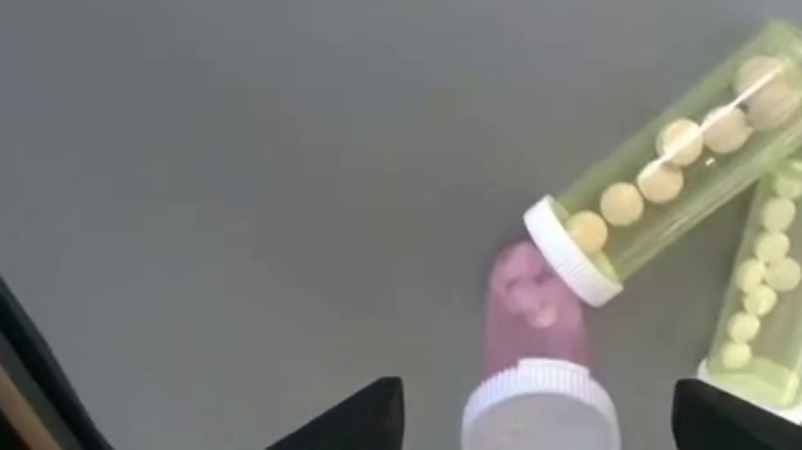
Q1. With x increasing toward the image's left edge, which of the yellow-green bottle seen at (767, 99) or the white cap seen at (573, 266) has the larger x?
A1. the white cap

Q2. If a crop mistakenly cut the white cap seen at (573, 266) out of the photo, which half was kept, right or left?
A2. left

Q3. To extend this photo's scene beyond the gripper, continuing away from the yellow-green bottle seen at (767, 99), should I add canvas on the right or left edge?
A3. left

